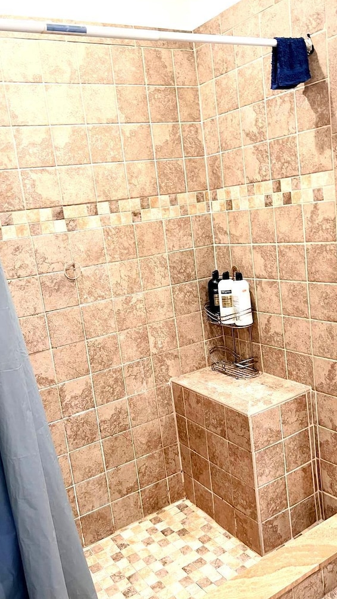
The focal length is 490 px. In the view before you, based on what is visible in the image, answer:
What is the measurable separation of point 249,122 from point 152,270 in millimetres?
746

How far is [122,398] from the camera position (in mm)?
2194

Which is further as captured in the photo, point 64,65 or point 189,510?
point 189,510

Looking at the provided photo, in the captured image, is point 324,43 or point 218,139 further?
point 218,139

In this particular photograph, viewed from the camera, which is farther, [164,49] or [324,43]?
[164,49]

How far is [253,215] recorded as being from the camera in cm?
215

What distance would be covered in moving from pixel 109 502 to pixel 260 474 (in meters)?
0.72

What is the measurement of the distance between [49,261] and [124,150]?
58 cm

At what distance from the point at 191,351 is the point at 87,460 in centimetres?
70

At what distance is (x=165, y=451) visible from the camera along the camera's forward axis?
235 centimetres

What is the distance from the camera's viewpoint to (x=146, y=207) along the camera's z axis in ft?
7.21

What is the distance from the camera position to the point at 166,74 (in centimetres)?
220

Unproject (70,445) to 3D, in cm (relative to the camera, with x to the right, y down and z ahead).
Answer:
(-42, 62, 206)

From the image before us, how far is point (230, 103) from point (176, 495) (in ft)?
6.02

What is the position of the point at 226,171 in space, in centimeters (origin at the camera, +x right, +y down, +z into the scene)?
(26, -58, 225)

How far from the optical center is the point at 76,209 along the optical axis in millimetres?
2021

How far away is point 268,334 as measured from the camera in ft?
7.17

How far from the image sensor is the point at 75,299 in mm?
2043

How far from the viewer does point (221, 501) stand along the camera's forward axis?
2.12 meters

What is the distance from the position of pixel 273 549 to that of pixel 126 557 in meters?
0.61

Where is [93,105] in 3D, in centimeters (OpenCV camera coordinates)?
(-31, -79, 203)
